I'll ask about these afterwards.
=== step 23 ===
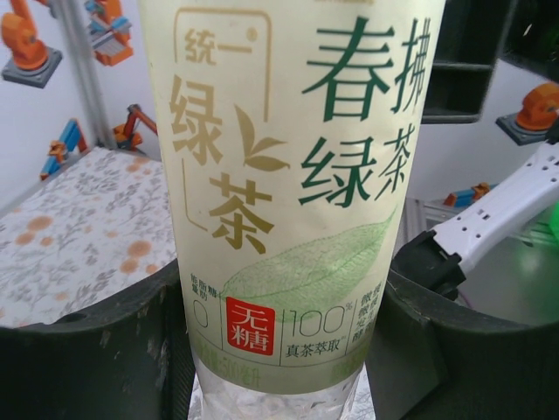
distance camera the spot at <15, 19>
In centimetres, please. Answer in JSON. {"result_cm": 61.9}
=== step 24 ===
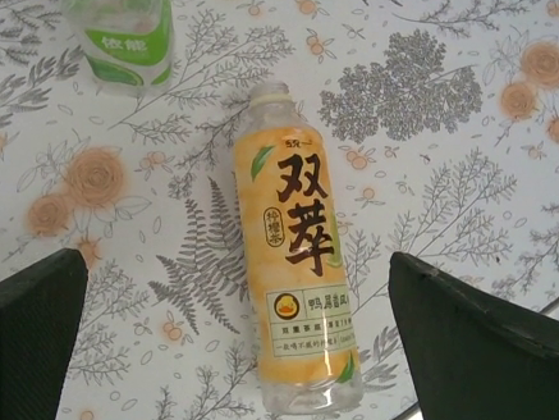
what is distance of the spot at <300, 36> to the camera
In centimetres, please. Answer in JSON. {"result_cm": 39.5}
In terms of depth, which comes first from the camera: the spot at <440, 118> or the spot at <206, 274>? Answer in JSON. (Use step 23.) {"result": "spot at <206, 274>"}
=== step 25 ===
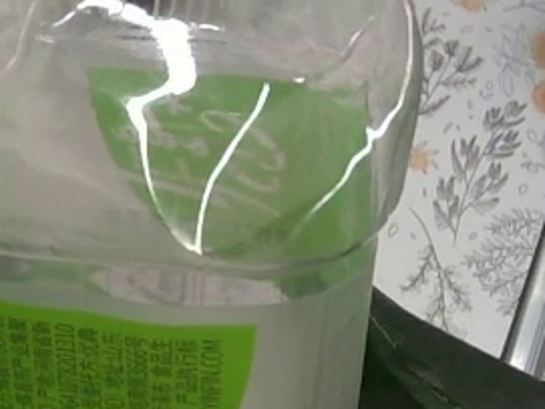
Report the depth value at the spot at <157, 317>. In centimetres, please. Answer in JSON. {"result_cm": 7.2}
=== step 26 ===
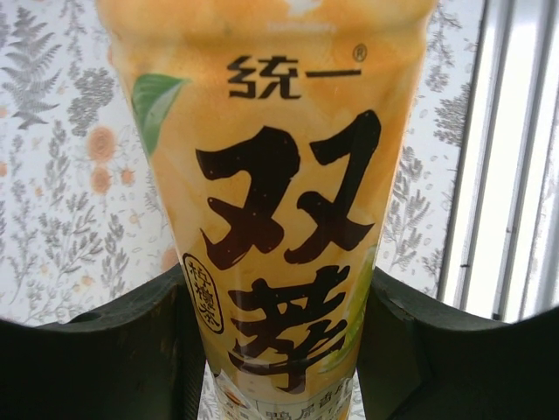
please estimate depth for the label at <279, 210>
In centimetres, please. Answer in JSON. {"result_cm": 5.9}
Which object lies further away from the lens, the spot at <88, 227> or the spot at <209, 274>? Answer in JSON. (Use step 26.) {"result": "spot at <88, 227>"}
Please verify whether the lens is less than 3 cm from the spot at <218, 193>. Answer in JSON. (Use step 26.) {"result": false}
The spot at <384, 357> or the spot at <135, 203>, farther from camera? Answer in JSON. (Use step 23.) {"result": "spot at <135, 203>"}
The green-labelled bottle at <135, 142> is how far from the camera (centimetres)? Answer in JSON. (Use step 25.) {"result_cm": 6.9}
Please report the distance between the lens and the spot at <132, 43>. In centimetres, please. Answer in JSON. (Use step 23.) {"result_cm": 72.3}
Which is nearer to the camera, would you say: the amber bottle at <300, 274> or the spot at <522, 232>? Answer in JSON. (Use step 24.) {"result": "amber bottle at <300, 274>"}
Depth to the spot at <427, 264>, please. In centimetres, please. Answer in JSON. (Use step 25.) {"result_cm": 45.9}
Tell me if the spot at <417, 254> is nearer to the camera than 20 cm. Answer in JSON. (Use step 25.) {"result": false}
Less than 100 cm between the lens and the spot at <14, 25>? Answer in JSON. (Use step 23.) {"result": true}
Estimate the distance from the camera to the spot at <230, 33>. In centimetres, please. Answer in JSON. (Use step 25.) {"result_cm": 7.3}
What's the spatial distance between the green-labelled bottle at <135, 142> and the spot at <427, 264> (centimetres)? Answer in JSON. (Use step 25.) {"result_cm": 40.4}
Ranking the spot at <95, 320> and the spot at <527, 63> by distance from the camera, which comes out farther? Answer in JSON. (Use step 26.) {"result": "spot at <527, 63>"}
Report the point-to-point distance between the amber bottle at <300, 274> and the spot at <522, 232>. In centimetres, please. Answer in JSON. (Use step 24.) {"result_cm": 19.5}
